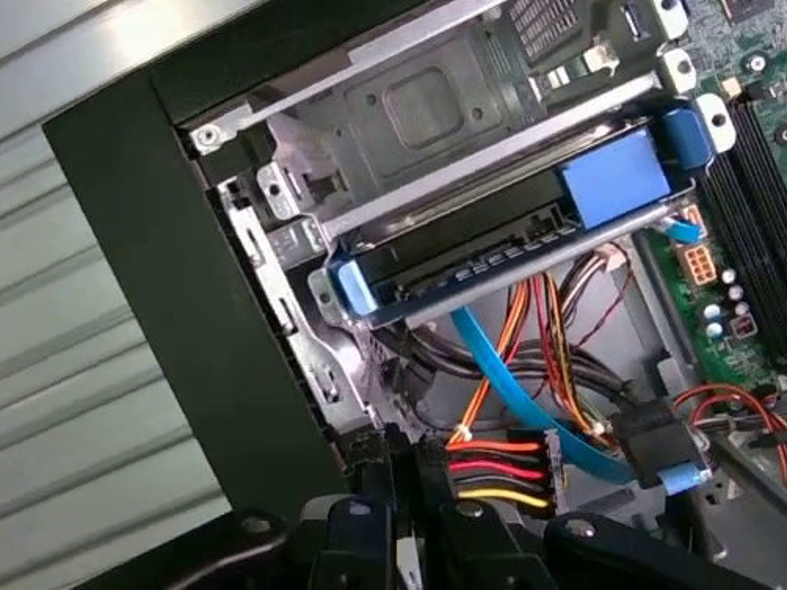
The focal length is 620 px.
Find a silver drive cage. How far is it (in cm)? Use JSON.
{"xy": [428, 120], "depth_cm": 33.5}
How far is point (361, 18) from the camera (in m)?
0.165
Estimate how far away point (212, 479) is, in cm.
37.1
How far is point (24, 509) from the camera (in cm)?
38.3
